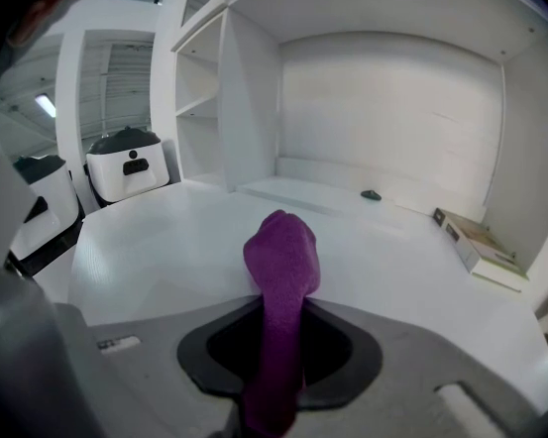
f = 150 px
Q1. Could you work out the distance between the surface at (x=190, y=241) and the surface at (x=236, y=210)? [centimetres] Digits only.
A1. 11.3

Q2. Which is the closer of the two, the surface at (x=190, y=241) or the surface at (x=385, y=123)?
A2. surface at (x=190, y=241)

Q3. For the log: distance between the surface at (x=297, y=84) and the surface at (x=277, y=144)? [centimetres] Digits only.
A3. 21.0

Q4. How far away does the surface at (x=164, y=177) sit from the point where this was shot? [centimetres] Digits only.
A4. 91.9

Q5. Does the surface at (x=277, y=144) or the surface at (x=255, y=245) sit farther from the camera?
A5. surface at (x=277, y=144)

Q6. Depth ordering question: the surface at (x=297, y=84) in front of the surface at (x=236, y=210) relative to the camera? Return a boolean.
A6. false

Q7. distance the surface at (x=164, y=177) and the surface at (x=385, y=123)
[centimetres] Digits only.
A7. 122.6

